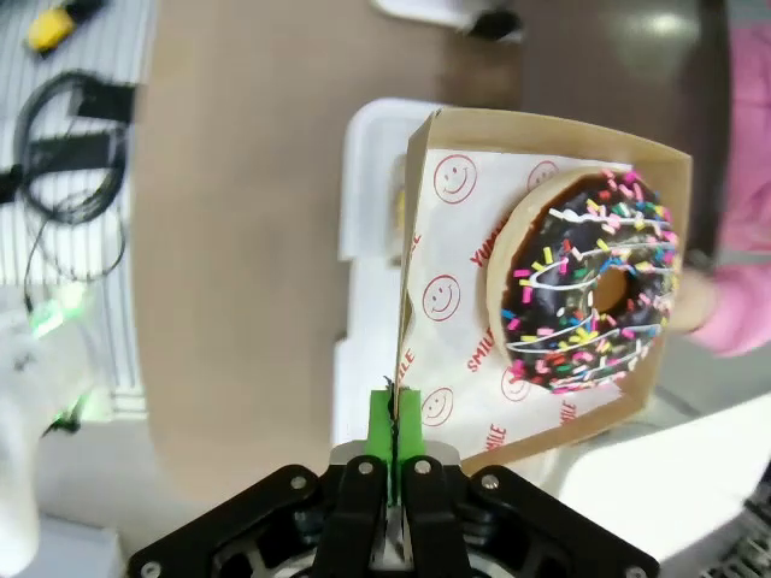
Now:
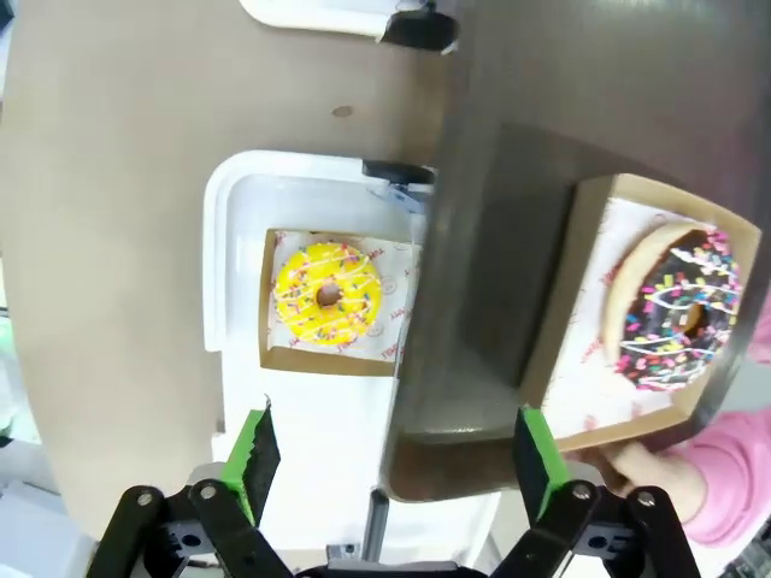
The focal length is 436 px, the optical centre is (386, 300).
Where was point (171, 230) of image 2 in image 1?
[312, 164]
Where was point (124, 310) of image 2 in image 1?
[263, 234]
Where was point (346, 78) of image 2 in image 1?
[438, 57]
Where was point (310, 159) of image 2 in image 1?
[425, 107]
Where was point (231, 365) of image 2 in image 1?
[361, 272]
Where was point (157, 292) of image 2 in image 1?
[296, 215]
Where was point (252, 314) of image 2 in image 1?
[378, 228]
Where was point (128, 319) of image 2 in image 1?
[266, 242]
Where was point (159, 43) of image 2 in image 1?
[298, 23]
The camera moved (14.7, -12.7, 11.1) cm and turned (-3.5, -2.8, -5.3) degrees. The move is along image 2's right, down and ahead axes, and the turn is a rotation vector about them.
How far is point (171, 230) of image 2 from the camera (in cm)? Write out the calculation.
Match in image 1: (312, 164)
Lens distortion: too large to triangulate
Estimated depth ≈ 35.6 cm
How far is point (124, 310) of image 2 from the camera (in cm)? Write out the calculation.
Match in image 1: (263, 234)
Lens distortion: too large to triangulate
Estimated depth ≈ 37.4 cm
